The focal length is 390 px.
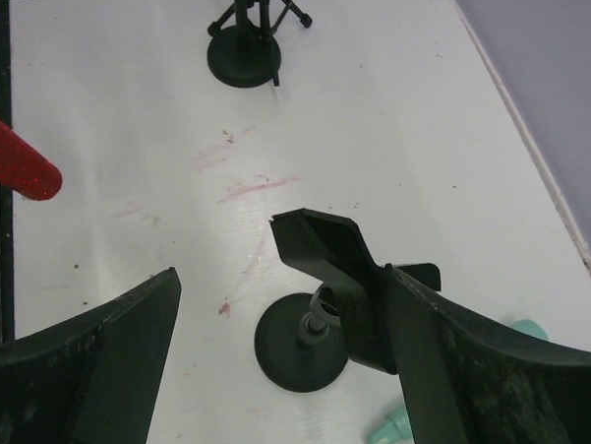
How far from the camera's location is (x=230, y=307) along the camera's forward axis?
17.89 inches

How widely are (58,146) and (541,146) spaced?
2.228 feet

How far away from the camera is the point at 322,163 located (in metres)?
0.530

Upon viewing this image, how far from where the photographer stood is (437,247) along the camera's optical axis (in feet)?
1.635

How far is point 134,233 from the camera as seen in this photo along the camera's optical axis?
478 millimetres

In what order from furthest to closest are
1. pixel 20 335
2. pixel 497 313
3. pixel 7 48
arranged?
pixel 7 48 > pixel 497 313 > pixel 20 335

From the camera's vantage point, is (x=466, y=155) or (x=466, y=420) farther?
(x=466, y=155)

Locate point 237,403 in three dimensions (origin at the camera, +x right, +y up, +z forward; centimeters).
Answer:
(-6.4, -19.8, 41.9)

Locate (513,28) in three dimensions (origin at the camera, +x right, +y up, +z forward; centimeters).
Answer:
(32.2, 28.6, 56.7)

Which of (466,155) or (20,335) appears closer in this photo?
(20,335)

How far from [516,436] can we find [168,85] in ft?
1.936

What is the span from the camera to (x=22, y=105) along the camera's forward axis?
1.741 ft

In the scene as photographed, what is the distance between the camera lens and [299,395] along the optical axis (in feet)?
1.397

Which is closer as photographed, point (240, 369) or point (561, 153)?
point (240, 369)

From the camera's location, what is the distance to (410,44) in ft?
2.025

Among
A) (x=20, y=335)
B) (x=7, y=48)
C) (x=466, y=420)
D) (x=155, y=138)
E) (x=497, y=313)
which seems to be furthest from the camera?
(x=7, y=48)

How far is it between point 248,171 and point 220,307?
0.595 ft

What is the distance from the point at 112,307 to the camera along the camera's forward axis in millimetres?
103

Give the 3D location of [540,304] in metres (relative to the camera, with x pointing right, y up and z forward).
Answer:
(0.309, -0.104, 0.481)

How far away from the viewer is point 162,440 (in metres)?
0.401

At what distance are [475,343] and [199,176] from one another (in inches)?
18.60

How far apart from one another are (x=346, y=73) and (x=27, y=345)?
58.2cm

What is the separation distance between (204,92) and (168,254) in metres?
0.244
